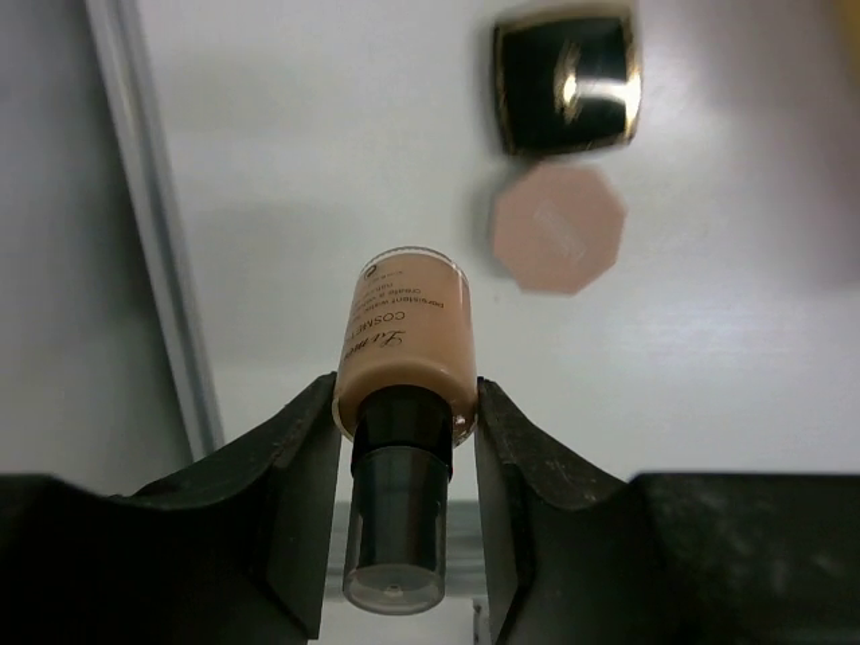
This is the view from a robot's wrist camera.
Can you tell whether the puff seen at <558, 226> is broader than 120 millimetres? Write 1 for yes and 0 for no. 0
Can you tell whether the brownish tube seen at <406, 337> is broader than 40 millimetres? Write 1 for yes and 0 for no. 0
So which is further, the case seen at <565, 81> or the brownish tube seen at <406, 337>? the case
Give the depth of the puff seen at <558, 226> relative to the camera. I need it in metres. 0.257 metres
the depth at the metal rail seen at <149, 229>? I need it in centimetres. 29.5 centimetres
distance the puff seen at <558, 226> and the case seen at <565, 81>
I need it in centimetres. 6.6 centimetres
